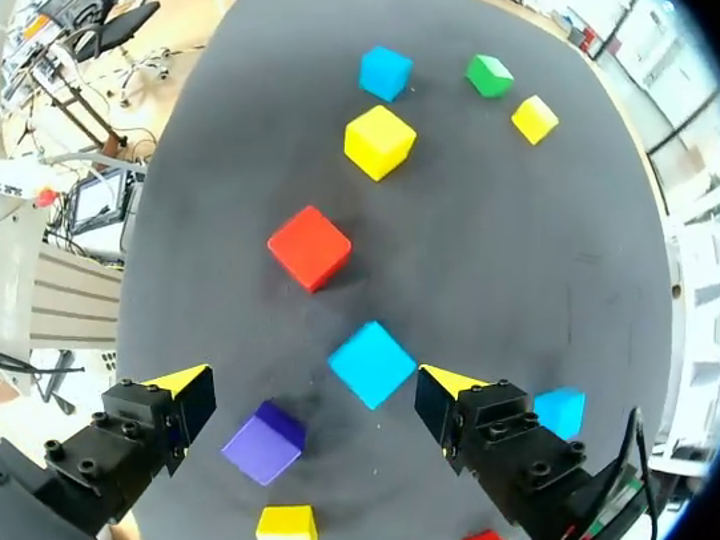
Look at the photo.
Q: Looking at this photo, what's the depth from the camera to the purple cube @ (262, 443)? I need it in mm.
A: Maybe 107 millimetres.
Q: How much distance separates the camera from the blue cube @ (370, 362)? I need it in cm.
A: Somewhere near 12.2 centimetres.
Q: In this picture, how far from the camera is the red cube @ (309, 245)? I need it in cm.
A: I'd estimate 13.0 centimetres.
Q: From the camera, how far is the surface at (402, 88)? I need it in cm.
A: Approximately 19.5 centimetres.
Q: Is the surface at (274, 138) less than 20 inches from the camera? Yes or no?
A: yes
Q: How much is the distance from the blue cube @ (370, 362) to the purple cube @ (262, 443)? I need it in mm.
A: Around 64 millimetres.
